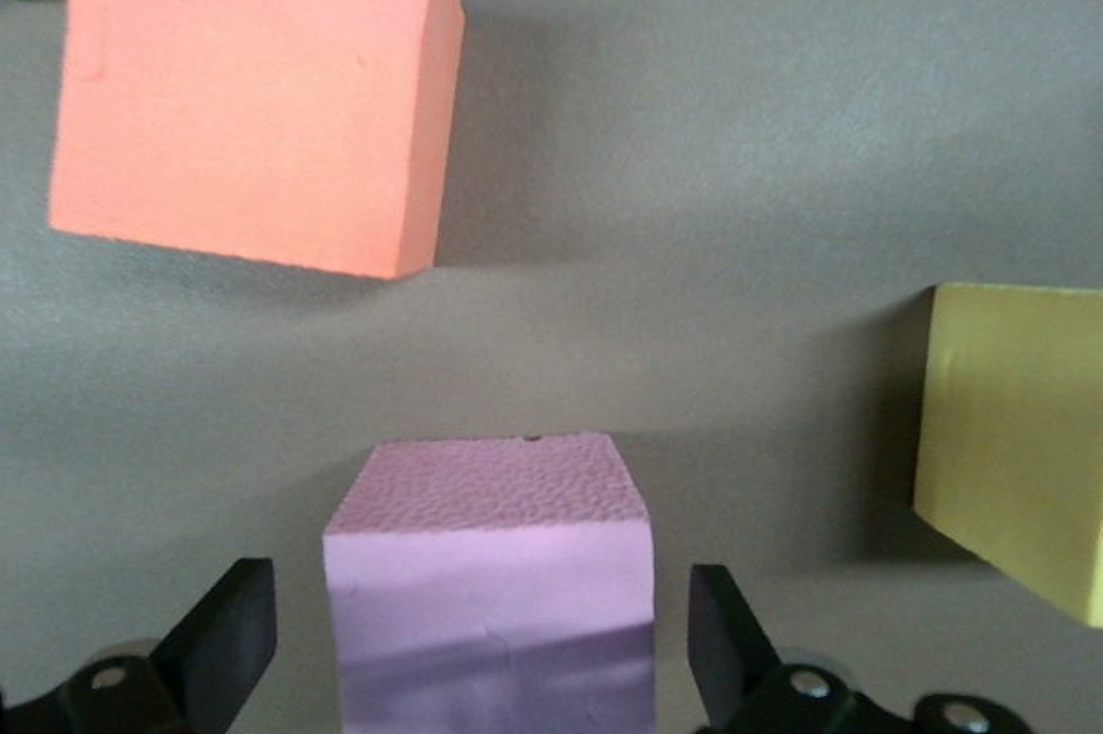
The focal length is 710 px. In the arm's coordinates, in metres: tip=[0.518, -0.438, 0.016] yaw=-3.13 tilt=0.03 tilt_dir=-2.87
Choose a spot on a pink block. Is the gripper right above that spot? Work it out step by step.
Pink block: pixel (491, 591)
Where the gripper would land: (483, 599)
Gap right in the image ~ 0.003 m
Gap up in the image ~ 0.018 m
Image right, in the arm's axes = (cos(yaw), sin(yaw)) = (cos(-3.13), sin(-3.13)) = (-1.000, -0.012)
Image up, in the arm's axes = (-sin(yaw), cos(yaw)) = (0.012, -1.000)
Move = gap right * image right + gap up * image up = 0.003 * (-1.000, -0.012) + 0.018 * (0.012, -1.000) = (-0.003, -0.018) m
New position = tip + move = (0.518, -0.438) + (-0.003, -0.018) = (0.515, -0.456) m
Distance to move = sqrt((-0.003)**2 + (-0.018)**2) = 0.018 m
Lined up (within 0.02 m)? 0.018 < 0.02, so yes
